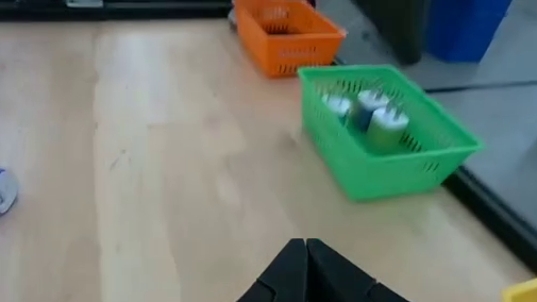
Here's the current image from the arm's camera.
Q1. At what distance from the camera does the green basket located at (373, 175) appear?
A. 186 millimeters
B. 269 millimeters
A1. B

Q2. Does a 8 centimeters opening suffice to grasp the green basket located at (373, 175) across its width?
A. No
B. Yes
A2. A

